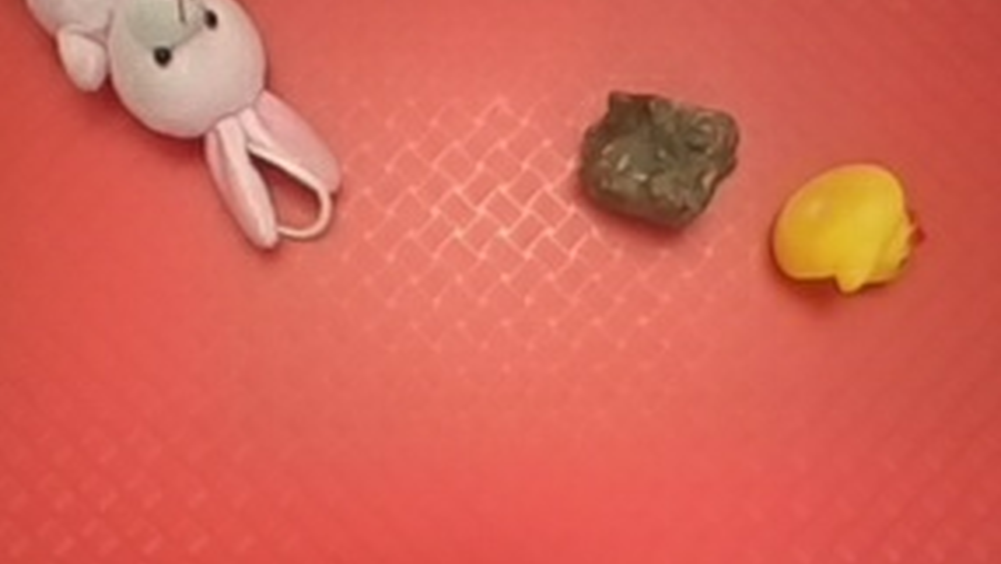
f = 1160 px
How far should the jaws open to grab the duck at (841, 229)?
About 3.5 cm.
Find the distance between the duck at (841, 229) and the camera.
The depth is 28.1 cm.
